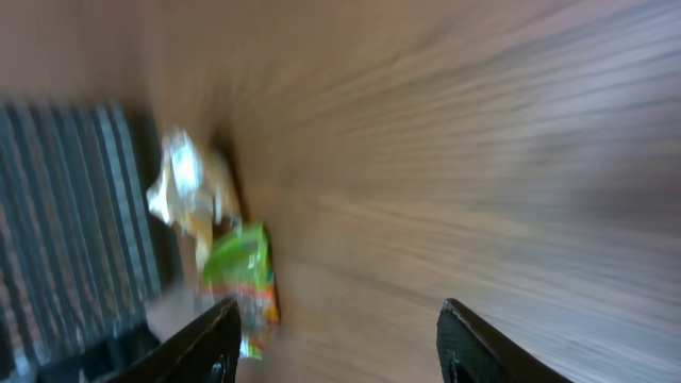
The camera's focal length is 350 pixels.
From the viewpoint of this photo, the spot at <300, 284> is 37.8 centimetres away.
Measured in 3D, the distance from the spot at <574, 165> to the spot at <372, 334> is 21.9 centimetres.
Along the camera's viewing axis, the spot at <35, 345> is 47.7 centimetres out.
Of the two, the spot at <86, 88> and the spot at <372, 334>, the one nearest the camera is the spot at <372, 334>.
